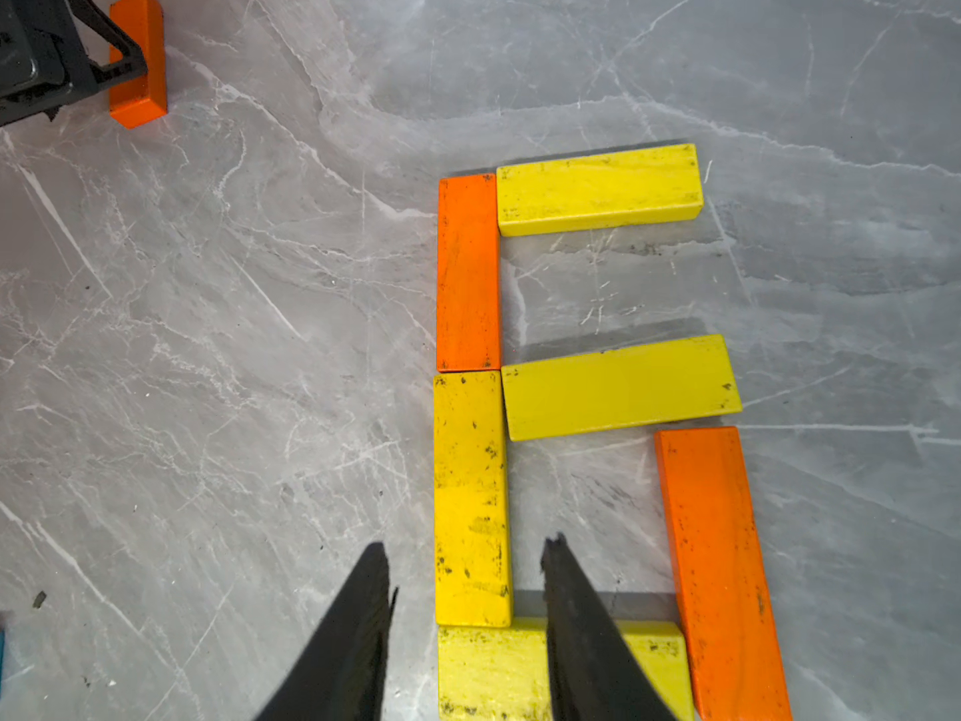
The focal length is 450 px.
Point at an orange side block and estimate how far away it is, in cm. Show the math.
Position in the image: (722, 592)
Opposite edges: (676, 584), (763, 569)
Span in the image = √((763 − 676)² + (584 − 569)²) = 88 px
Actual span ≈ 3.0 cm
Distance from the camera = focal length × actual span / span in the image = 450 × 3.0 / 88 = 15.3 cm
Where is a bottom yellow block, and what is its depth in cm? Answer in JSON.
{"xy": [491, 664], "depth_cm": 16.6}
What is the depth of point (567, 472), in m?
0.191
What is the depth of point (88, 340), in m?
0.255
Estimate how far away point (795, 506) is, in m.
0.173
